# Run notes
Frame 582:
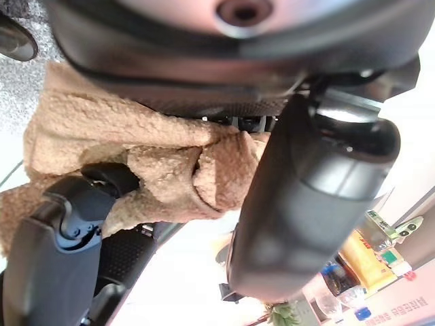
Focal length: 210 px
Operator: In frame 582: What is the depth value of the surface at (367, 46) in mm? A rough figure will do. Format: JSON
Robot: {"estimate_mm": 45}
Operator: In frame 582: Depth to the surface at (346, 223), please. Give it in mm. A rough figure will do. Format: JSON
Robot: {"estimate_mm": 61}
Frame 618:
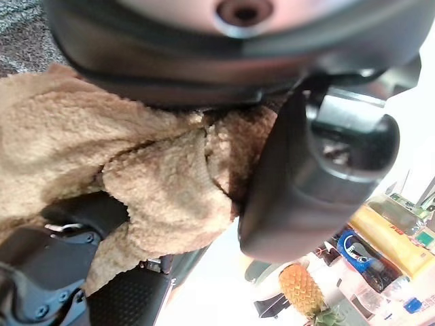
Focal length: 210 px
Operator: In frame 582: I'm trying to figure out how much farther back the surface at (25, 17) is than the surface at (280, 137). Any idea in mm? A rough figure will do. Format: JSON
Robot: {"estimate_mm": 362}
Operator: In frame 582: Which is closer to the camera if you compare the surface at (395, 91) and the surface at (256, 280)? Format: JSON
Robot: {"estimate": "surface at (395, 91)"}
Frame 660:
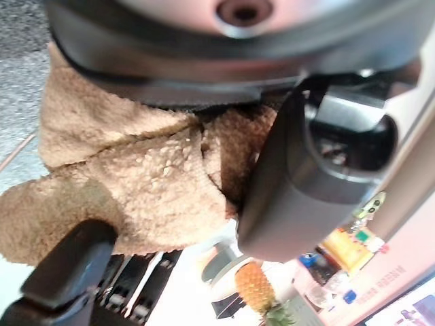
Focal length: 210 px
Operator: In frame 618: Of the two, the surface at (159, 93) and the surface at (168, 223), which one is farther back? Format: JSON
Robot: {"estimate": "surface at (168, 223)"}
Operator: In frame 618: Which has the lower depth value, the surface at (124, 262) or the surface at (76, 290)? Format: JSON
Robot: {"estimate": "surface at (76, 290)"}
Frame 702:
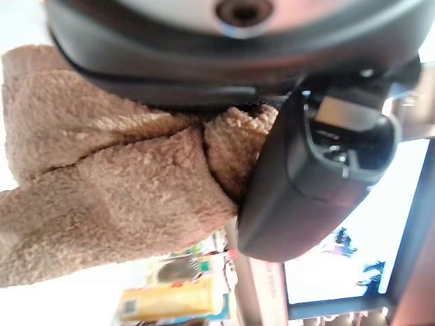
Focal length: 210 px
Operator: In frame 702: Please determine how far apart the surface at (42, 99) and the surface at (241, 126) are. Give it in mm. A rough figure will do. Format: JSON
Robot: {"estimate_mm": 77}
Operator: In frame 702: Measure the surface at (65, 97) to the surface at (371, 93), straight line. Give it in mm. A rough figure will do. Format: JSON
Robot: {"estimate_mm": 99}
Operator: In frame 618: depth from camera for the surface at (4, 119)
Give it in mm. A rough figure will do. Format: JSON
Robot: {"estimate_mm": 82}
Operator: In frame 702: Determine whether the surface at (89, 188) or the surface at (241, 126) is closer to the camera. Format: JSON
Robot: {"estimate": "surface at (241, 126)"}
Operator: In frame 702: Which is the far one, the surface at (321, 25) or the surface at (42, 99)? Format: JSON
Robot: {"estimate": "surface at (42, 99)"}
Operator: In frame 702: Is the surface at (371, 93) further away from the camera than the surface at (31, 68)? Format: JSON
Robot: {"estimate": false}
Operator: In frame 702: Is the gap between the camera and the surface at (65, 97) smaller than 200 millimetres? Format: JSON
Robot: {"estimate": true}
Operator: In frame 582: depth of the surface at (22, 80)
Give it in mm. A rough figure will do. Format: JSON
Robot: {"estimate_mm": 499}
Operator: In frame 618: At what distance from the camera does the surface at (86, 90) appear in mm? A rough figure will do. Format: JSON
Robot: {"estimate_mm": 85}
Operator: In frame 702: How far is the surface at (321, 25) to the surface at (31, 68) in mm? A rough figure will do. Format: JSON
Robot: {"estimate_mm": 101}
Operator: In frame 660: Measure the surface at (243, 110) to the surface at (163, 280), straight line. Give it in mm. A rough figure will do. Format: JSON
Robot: {"estimate_mm": 132}
